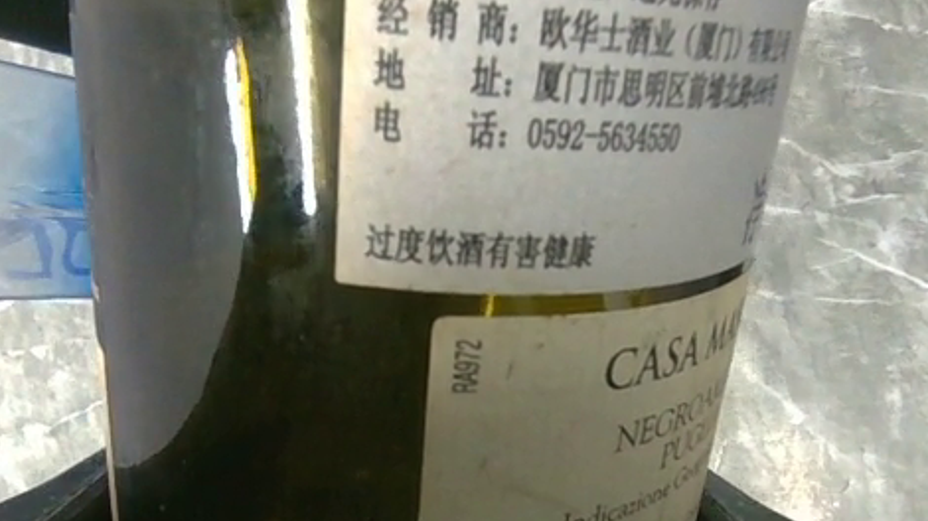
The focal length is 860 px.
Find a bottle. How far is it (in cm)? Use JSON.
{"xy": [433, 75], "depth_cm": 6.4}
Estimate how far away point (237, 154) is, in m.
0.068
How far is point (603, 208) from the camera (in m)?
0.071
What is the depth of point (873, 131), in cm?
34.5
